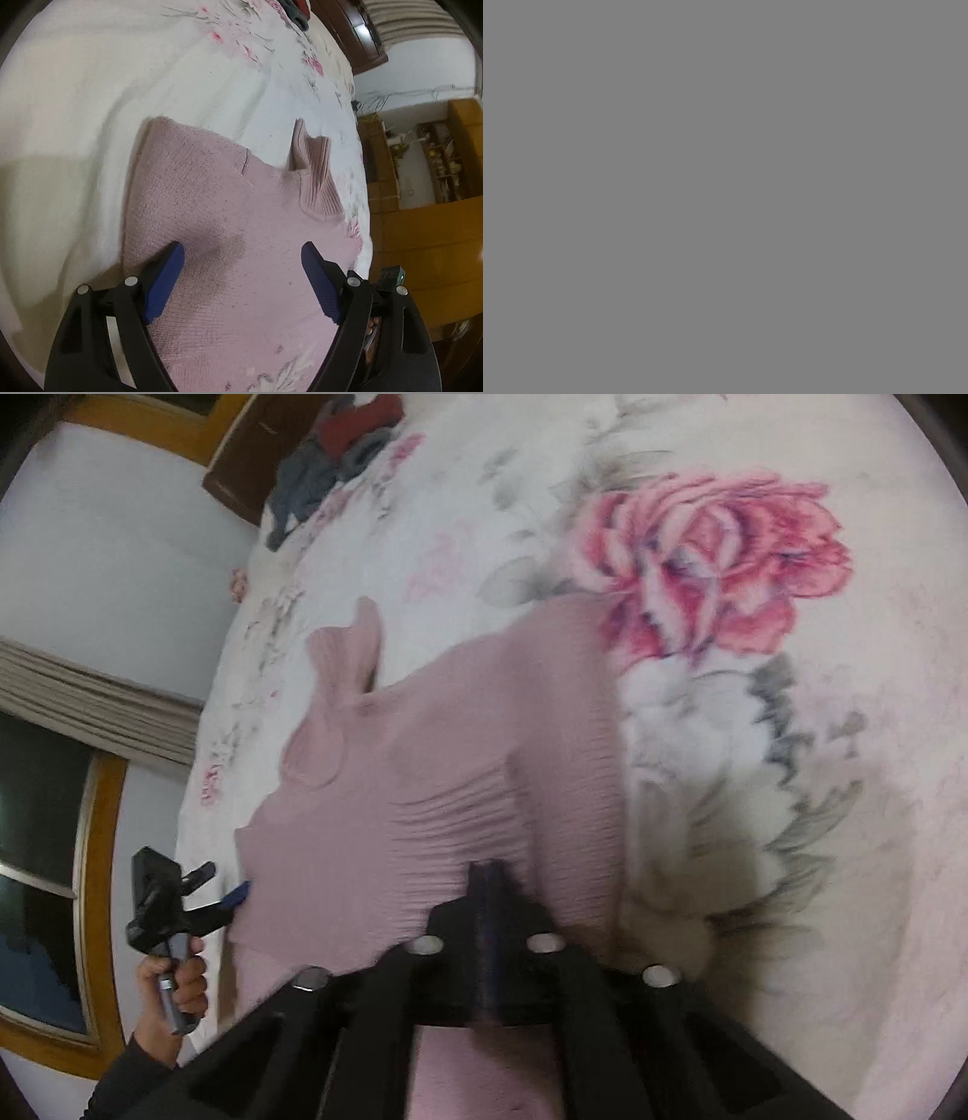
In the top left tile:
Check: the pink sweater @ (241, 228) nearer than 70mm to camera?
No
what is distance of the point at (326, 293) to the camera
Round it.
Approximately 8cm.
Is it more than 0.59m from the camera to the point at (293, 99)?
No
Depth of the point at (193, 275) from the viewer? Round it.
12cm, roughly.
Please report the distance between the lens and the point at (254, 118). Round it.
20cm or so.
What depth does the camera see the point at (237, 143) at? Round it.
17cm, roughly.
